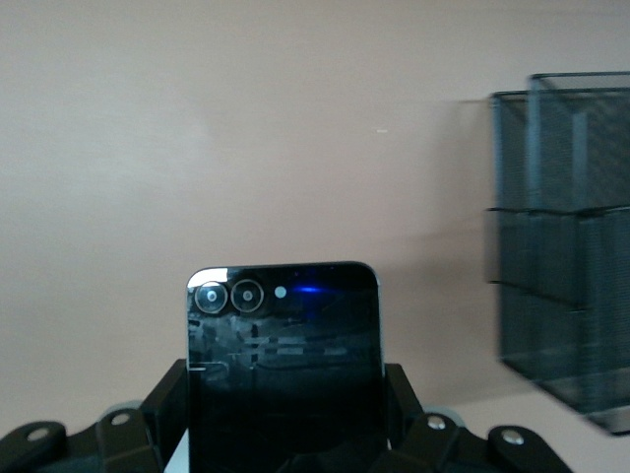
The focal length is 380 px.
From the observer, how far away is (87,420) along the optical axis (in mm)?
399

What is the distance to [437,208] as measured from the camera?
0.442 metres

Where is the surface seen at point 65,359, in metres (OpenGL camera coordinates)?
(-0.261, -0.125, -0.390)

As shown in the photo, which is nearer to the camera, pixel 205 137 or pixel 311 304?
pixel 311 304

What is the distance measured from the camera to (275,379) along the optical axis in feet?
0.459

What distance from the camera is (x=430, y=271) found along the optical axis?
0.447 m

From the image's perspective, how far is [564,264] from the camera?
1.162 ft

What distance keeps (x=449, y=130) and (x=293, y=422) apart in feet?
1.277

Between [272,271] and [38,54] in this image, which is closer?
[272,271]

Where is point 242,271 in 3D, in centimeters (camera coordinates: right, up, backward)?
(-2.8, -1.3, -14.4)

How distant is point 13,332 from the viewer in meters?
0.380

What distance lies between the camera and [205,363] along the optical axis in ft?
0.463

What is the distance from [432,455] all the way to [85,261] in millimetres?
395

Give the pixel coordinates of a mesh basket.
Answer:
[566,237]

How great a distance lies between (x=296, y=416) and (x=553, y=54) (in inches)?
20.22

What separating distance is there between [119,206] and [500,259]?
43.1 cm

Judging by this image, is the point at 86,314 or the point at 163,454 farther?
the point at 86,314

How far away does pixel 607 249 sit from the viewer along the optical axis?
350 mm
